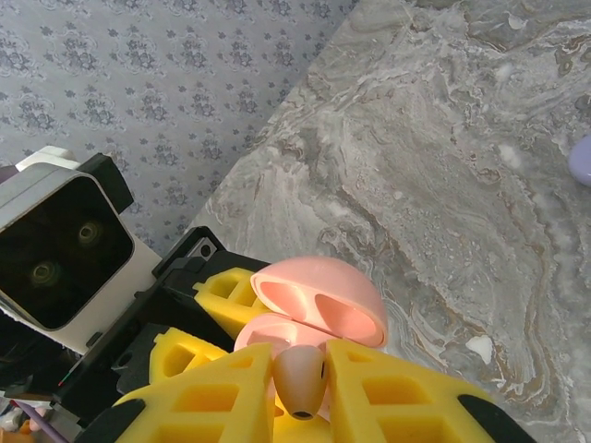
Estimate the distance between the camera and the spot at pixel <464, 279>. I need it in mm.
=> Approximately 316 millimetres
Could you tell me how far apart the spot at pixel <307, 380> and the spot at pixel <464, 279> really are? I need it in mm.
=> Approximately 275 millimetres
which one closer to camera, the spot at pixel <545, 269> or the spot at pixel <307, 380>?
=> The spot at pixel <307, 380>
Tell me how far into the scene the spot at pixel <274, 359> sits, measured from the camera. I need it in mm.
=> Approximately 89 millimetres
Is the spot at pixel <294, 383> or the spot at pixel <461, 283> the nearer one?
=> The spot at pixel <294, 383>
Report the depth value at the spot at pixel <435, 326>. I need it in mm.
=> Approximately 314 millimetres
If you stretched a string from the spot at pixel <435, 326> straight to the spot at pixel <461, 283>, how long would it be? I need it in mm.
=> Approximately 44 millimetres
I'm wondering how far the spot at pixel <294, 383> is from the spot at pixel <274, 359>. I need it in mm.
=> Approximately 8 millimetres
